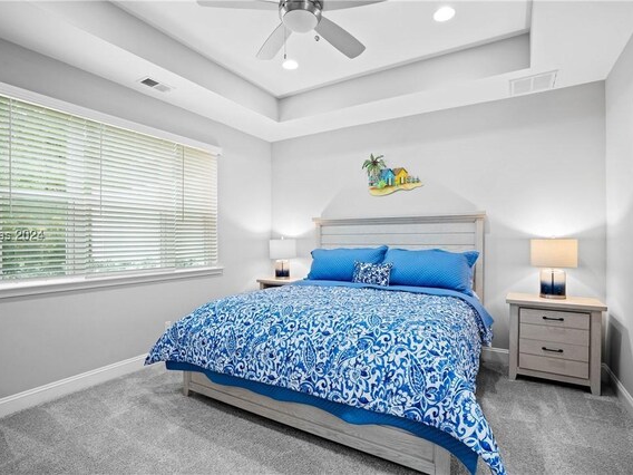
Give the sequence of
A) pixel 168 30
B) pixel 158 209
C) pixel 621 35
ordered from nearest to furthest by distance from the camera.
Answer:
pixel 621 35 → pixel 168 30 → pixel 158 209

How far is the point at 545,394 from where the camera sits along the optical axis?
8.66 feet

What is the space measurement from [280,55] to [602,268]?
3385 millimetres

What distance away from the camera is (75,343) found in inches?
108

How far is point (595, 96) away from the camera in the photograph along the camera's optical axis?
3.06 meters

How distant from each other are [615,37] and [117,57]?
3511 mm

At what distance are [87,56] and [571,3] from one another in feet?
10.6

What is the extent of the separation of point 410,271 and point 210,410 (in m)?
1.98

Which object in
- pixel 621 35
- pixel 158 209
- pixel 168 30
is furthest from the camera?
pixel 158 209

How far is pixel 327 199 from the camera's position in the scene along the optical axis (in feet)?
14.8

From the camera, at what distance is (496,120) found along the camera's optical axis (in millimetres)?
3479

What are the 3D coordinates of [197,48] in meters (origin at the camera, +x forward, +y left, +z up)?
(3.02, 1.02, 1.63)

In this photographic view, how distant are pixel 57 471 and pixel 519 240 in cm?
381

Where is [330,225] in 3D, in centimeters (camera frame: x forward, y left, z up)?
(442, -17, 15)

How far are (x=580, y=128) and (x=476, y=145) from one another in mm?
843

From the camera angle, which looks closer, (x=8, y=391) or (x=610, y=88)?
(x=8, y=391)

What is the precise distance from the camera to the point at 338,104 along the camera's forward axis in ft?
12.2

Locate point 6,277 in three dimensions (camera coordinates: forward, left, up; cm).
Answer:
(241, 214, -27)

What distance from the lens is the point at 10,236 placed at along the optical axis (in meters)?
2.42

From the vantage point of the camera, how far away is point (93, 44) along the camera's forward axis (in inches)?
96.0

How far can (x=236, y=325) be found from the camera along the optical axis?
2.22 m

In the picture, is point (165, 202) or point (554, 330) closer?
point (554, 330)

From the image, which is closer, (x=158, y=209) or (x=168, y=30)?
(x=168, y=30)
